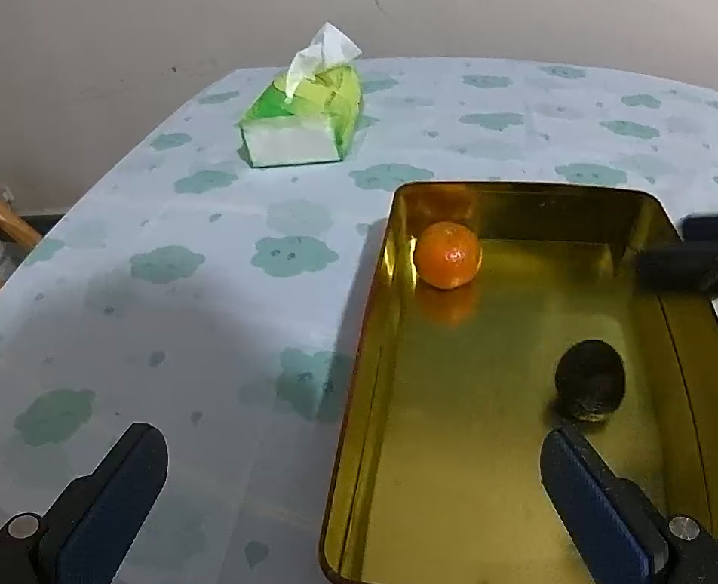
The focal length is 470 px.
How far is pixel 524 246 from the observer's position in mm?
301

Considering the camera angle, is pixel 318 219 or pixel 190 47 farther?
pixel 190 47

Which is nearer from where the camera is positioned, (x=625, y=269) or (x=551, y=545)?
(x=551, y=545)

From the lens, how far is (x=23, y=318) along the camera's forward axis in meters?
0.33

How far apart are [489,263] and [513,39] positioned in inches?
26.35

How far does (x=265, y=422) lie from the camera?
0.24 meters

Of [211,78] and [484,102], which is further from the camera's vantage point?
[211,78]

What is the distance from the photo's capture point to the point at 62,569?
0.06 m

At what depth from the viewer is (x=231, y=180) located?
16.83 inches

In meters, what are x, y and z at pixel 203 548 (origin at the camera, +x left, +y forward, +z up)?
(0.074, 0.188, -0.122)

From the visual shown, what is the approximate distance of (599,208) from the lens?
0.27 meters

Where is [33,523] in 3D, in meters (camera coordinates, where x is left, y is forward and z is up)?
(0.059, 0.062, -0.042)

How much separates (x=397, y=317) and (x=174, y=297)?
0.16 meters

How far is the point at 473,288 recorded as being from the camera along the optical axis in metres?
0.28

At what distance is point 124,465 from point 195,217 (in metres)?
0.34

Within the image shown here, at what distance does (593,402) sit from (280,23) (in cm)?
92.2

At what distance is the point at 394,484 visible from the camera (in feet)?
0.66

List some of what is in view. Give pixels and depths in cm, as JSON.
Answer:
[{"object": "gold tray", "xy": [700, 388], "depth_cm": 18.9}, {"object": "orange fruit", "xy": [449, 256], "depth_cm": 27.0}]
